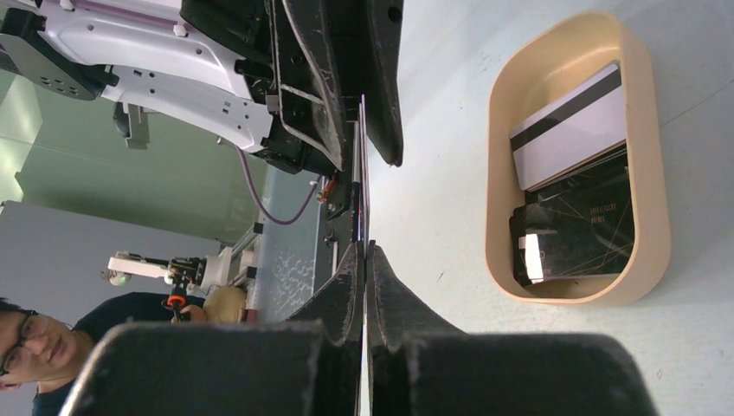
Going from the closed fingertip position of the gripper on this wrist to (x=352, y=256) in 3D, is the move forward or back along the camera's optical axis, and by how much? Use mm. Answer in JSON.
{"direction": "back", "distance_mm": 26}

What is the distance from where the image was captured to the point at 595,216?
0.224 m

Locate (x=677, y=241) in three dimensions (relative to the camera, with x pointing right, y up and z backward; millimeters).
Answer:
(171, -18, -205)

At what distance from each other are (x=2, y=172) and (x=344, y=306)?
92.60 inches

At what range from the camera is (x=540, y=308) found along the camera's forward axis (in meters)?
0.266

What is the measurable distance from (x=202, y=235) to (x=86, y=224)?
574 millimetres

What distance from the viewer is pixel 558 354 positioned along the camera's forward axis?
0.103ft

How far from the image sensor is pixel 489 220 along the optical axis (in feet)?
0.891

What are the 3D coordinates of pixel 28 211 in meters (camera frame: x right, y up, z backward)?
(-1.707, -0.018, -1.842)

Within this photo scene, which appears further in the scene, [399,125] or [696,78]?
[696,78]

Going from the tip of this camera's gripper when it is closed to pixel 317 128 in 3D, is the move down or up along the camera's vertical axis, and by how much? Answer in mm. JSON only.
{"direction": "up", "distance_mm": 61}

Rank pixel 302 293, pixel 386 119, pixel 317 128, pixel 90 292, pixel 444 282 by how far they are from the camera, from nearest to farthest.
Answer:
pixel 386 119 → pixel 317 128 → pixel 444 282 → pixel 302 293 → pixel 90 292

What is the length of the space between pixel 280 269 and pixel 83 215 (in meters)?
1.769

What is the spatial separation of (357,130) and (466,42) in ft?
1.015

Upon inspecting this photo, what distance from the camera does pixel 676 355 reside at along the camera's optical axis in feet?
0.634

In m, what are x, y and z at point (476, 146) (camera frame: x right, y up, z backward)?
(0.104, 0.061, -0.365)

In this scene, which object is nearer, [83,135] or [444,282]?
[444,282]

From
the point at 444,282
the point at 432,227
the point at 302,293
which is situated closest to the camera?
the point at 444,282

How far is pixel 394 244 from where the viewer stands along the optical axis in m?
0.449

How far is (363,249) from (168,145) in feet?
5.845

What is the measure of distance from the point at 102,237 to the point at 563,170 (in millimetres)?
2308

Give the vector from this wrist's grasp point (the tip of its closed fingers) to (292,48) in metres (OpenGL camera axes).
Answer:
(-0.041, 0.104, -0.055)

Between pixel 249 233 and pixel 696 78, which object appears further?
pixel 249 233

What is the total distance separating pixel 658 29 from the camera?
0.240 meters

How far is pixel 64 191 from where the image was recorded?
6.058ft

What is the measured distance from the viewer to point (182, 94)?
473 mm

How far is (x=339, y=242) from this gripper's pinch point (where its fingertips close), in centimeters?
42.8
